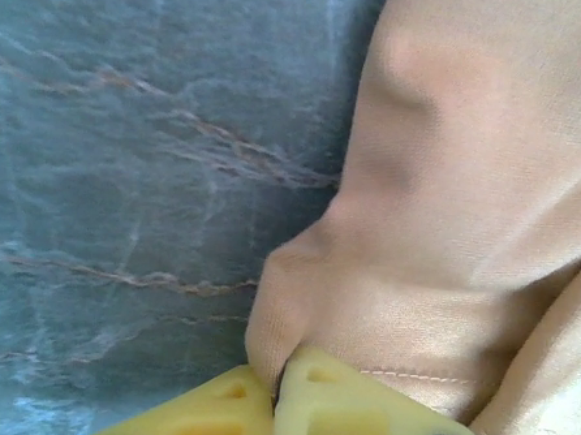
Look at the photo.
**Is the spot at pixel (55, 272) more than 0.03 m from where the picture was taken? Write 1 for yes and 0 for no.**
1

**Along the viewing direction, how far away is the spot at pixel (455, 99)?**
8.1 cm

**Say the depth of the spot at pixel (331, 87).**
7.8 cm

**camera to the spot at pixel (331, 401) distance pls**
7.5 cm

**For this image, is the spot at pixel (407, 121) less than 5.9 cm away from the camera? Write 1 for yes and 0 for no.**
0

